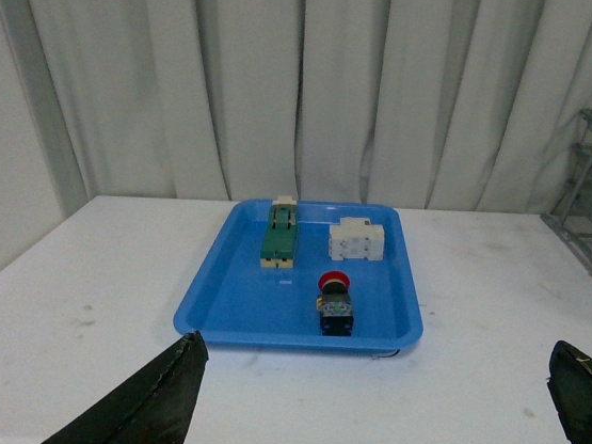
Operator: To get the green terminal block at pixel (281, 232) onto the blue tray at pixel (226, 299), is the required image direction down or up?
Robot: Down
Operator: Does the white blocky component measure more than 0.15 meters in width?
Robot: No
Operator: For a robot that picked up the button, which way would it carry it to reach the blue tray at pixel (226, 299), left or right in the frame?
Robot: Left
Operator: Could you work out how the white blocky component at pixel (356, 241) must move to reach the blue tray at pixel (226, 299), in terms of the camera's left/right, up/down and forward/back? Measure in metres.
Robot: Left: 0.164 meters / down: 0.072 meters / back: 0.073 meters
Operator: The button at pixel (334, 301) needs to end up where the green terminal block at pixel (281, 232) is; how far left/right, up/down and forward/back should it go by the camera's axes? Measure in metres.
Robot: Left: 0.075 meters / up: 0.081 meters / forward: 0.133 meters
